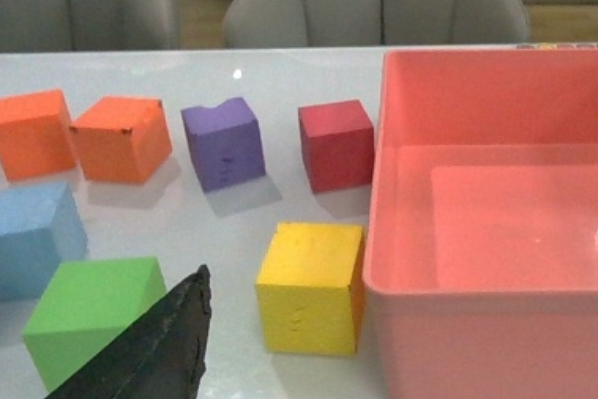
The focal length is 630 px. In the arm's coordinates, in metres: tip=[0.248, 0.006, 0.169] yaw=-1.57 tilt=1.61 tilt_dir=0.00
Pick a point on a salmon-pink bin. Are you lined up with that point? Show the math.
Salmon-pink bin: at (549, 305)
Where the gripper would land if lowered straight down: below the image
Offset right in the image: about 0.067 m
Offset up in the image: about 0.165 m
Image right, in the arm's axes = (cos(yaw), sin(yaw)) = (cos(-1.57), sin(-1.57)) = (0.001, -1.000)
Image up, in the arm's axes = (-sin(yaw), cos(yaw)) = (1.000, 0.001)
Move = offset right * image right + offset up * image up = 0.067 * (0.001, -1.000) + 0.165 * (1.000, 0.001) = (0.165, -0.067) m
Goal = tip + move = (0.248, 0.006) + (0.165, -0.067) = (0.413, -0.061) m
Distance to move = sqrt(0.165^2 + (-0.067)^2) = 0.178 m
Lined up (within 0.02 m)? 0.178 >= 0.02, so no
